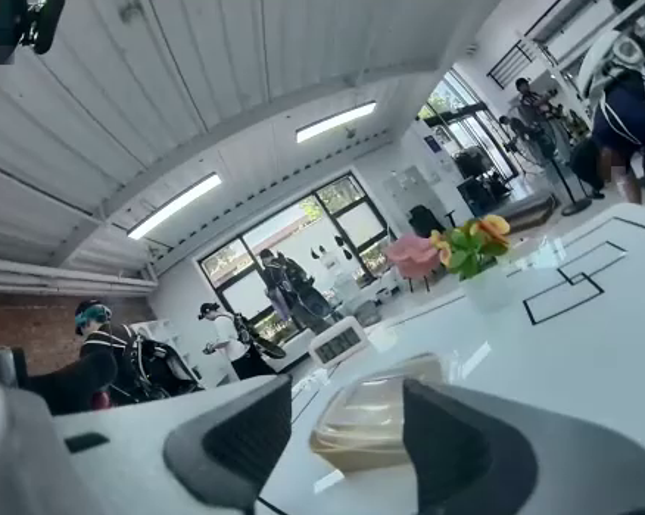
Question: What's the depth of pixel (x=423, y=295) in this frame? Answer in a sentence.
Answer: The depth of pixel (x=423, y=295) is 9ft.

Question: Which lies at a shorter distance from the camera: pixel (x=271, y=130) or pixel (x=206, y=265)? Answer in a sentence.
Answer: In the depth comparison of pixel (x=271, y=130) and pixel (x=206, y=265), the closer one is pixel (x=271, y=130).

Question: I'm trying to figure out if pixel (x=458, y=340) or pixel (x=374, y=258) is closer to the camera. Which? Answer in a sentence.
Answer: Checking pixel (x=458, y=340) against pixel (x=374, y=258), the one with less depth is pixel (x=458, y=340).

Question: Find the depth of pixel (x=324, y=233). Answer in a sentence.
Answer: Pixel (x=324, y=233) is at a depth of 13ft.

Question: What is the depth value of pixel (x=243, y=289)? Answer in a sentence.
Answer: Pixel (x=243, y=289) appears at a camera distance of 12ft.

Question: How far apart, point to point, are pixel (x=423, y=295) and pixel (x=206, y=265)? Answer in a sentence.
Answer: Pixel (x=206, y=265) lies at a distance from pixel (x=423, y=295) of about 12ft.

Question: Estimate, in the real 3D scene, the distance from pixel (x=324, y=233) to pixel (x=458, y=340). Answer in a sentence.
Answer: The vector from pixel (x=324, y=233) to pixel (x=458, y=340) has a length of 12ft.

